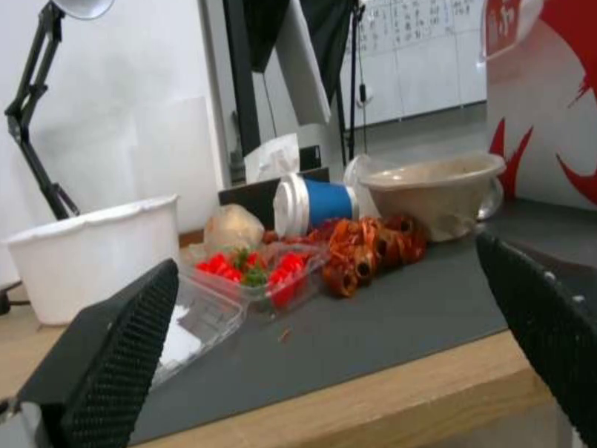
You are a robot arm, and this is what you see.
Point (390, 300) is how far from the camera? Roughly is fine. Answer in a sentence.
Point (390, 300) sits about 32 centimeters away.
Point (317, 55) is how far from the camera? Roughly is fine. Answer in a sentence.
Point (317, 55) sits about 135 centimeters away.
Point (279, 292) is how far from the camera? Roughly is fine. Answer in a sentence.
Point (279, 292) sits about 33 centimeters away.
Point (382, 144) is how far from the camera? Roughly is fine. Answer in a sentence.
Point (382, 144) sits about 305 centimeters away.
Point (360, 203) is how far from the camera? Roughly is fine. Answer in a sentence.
Point (360, 203) sits about 58 centimeters away.
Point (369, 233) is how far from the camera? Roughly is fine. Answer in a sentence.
Point (369, 233) sits about 42 centimeters away.
